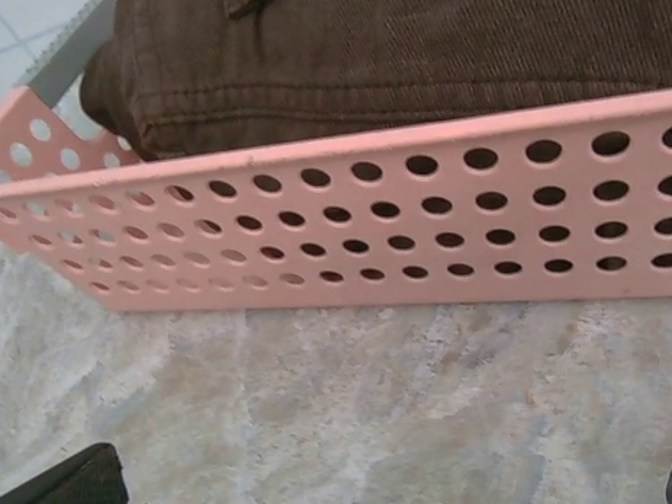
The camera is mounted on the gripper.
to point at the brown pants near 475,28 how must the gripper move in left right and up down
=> 2.0 centimetres right, 6.4 centimetres up
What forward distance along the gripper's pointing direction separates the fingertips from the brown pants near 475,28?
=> 9.0 centimetres
